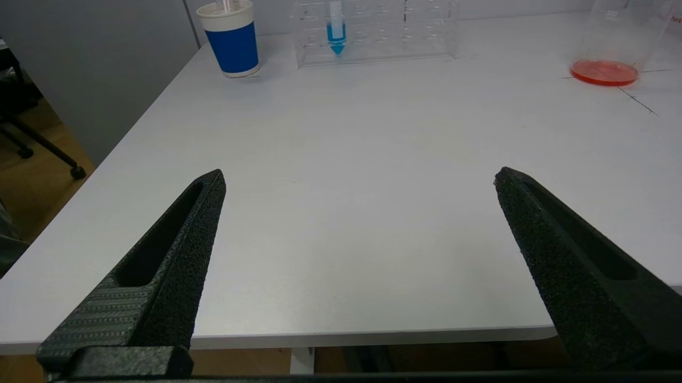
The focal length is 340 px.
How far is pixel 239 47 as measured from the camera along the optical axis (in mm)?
491

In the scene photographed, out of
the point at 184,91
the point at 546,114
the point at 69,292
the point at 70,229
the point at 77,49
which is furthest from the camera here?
the point at 77,49

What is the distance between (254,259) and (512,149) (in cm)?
26.2

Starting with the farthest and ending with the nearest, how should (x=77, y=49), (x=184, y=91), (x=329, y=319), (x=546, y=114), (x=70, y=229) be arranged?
(x=77, y=49) > (x=184, y=91) > (x=546, y=114) > (x=70, y=229) > (x=329, y=319)

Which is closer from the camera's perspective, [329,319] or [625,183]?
[329,319]

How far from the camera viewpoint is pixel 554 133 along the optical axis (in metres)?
0.35

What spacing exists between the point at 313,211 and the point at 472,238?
0.423ft

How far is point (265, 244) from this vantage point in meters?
0.27

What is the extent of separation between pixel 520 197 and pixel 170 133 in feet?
1.35

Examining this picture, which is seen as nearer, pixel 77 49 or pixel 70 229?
pixel 70 229

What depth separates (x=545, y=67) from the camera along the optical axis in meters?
0.46

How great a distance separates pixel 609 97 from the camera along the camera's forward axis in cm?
39.1

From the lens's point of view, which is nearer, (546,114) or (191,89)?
(546,114)

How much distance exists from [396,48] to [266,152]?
0.30m

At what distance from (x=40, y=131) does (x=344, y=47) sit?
225.8 centimetres

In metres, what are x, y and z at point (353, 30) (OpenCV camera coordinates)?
(0.026, -0.262, 0.564)

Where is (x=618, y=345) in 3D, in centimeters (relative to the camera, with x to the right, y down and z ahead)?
(5.5, 3.0, 6.6)

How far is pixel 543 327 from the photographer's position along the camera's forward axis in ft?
0.67

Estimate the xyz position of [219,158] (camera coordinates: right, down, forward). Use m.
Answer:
(-0.125, -0.032, 0.366)

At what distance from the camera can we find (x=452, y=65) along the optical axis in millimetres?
492

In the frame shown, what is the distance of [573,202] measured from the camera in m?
0.28

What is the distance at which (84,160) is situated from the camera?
1732mm

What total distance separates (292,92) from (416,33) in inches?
9.36
